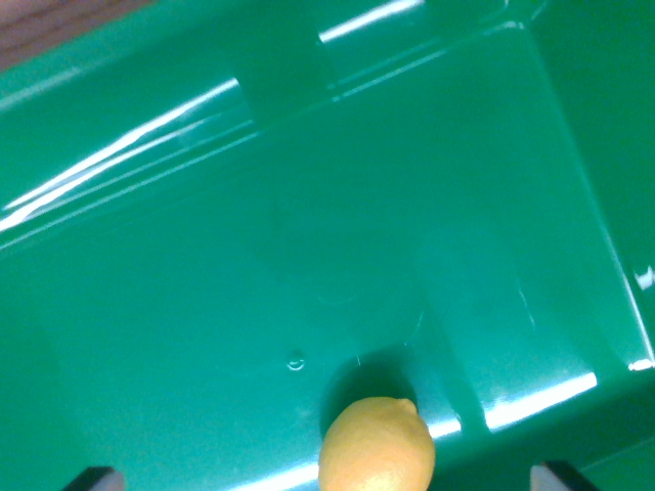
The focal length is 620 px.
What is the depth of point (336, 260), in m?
0.32
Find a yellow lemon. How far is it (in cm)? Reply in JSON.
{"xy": [379, 447], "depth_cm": 28.1}
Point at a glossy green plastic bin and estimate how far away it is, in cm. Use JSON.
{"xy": [267, 199], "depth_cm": 31.5}
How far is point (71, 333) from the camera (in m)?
0.32
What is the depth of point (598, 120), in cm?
28.8
